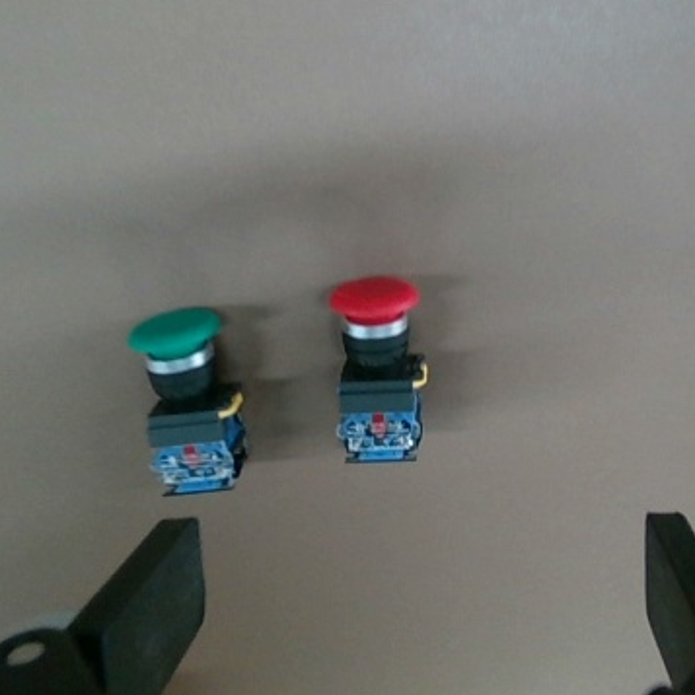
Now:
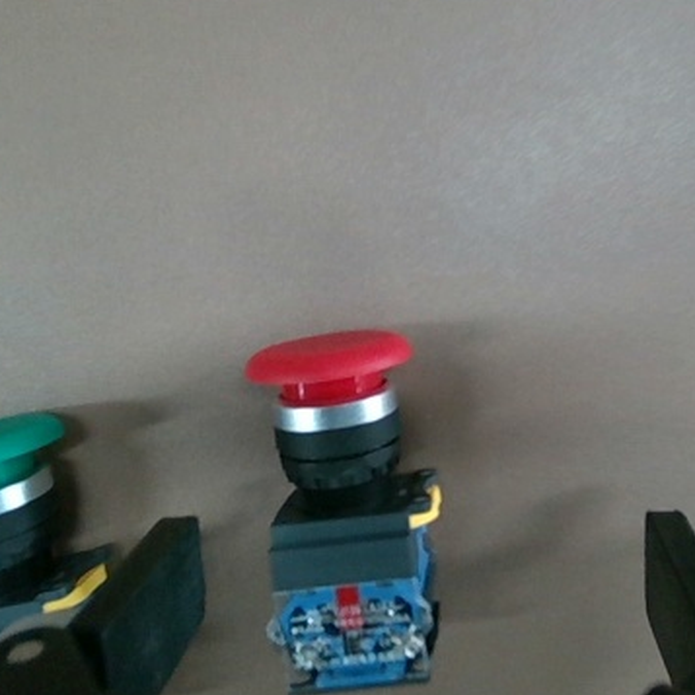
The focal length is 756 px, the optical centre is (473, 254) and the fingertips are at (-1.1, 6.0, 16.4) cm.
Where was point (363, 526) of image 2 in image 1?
[387, 385]
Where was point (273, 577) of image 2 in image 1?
[340, 406]
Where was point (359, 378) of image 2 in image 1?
[389, 313]
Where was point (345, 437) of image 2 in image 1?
[381, 342]
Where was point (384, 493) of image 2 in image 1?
[399, 368]
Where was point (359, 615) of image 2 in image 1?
[383, 427]
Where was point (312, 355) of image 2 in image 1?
[364, 300]
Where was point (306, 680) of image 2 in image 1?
[353, 456]
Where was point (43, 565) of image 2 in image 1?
[212, 391]
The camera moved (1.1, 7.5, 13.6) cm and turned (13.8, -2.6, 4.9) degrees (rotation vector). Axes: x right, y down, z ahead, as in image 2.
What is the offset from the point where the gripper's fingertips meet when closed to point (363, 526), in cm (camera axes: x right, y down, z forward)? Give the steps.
In image 1: (387, 385)
Lens distortion: small
With the camera's turn undone = (387, 385) rotated by (-13.8, 2.6, -4.9) degrees = (437, 590)
Parallax in x = 437 - 363 = 74 px
Pixels from centre = 437 - 473 = -36 px
Depth = (focal length × move right - pixels from centre × move ahead) / parallax = (756 × 1.1 - (-36) × 13.6) / 74 = (831.6 - (-489.6)) / 74 = 1321.2 / 74 = 17.9 cm
Right of the camera = (x - centre x) × depth / focal length = (363 - 473) × 17.9 / 756 = -2.6 cm
Down from the camera = (y - centre y) × depth / focal length = (526 - 254) × 17.9 / 756 = 6.4 cm
From the fingertips = (right, down, depth) - fingertips = (-2.6, 6.4, 17.9) - (-1.1, 6.0, 16.4) = (-1.5, 0.4, 1.5) cm
Would the fingertips close on that exact spot? maybe
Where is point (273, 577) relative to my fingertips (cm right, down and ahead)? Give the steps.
In image 1: (340, 406)
Lens distortion: small
With the camera's turn undone = (340, 406) rotated by (-13.8, 2.6, -4.9) degrees = (388, 618)
Parallax in x = 388 - 273 = 115 px
Pixels from centre = 388 - 473 = -85 px
Depth = (focal length × move right - pixels from centre × move ahead) / parallax = (756 × 1.1 - (-85) × 13.6) / 115 = (831.6 - (-1156)) / 115 = 1987.6 / 115 = 17.3 cm
Right of the camera = (x - centre x) × depth / focal length = (273 - 473) × 17.3 / 756 = -4.6 cm
Down from the camera = (y - centre y) × depth / focal length = (577 - 254) × 17.3 / 756 = 7.4 cm
From the fingertips = (right, down, depth) - fingertips = (-4.6, 7.4, 17.3) - (-1.1, 6.0, 16.4) = (-3.5, 1.4, 0.9) cm
Would the fingertips close on that exact spot? maybe
